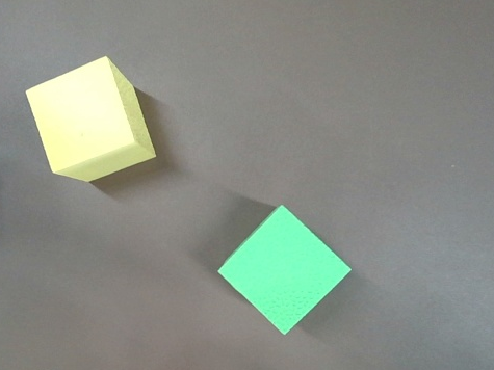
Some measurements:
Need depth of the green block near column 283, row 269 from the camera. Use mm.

257 mm

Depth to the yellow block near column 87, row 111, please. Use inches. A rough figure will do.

11 in

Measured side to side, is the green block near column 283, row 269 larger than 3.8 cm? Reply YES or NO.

YES

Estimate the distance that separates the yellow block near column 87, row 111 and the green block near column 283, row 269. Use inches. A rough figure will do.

7 in

